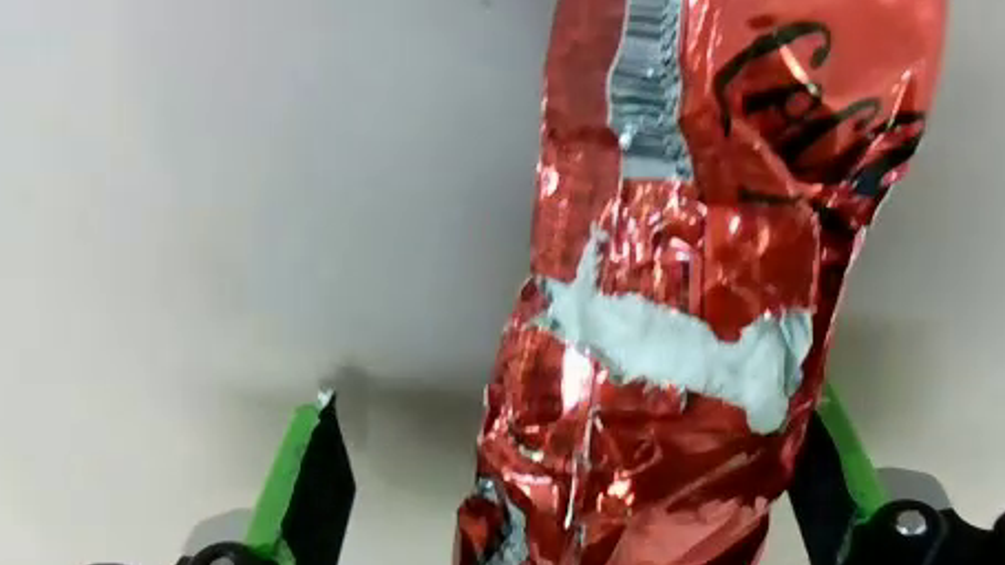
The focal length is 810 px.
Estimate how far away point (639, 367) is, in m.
0.10
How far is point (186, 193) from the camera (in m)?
0.13
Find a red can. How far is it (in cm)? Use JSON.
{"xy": [747, 36], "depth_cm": 8.8}
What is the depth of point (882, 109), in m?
0.09
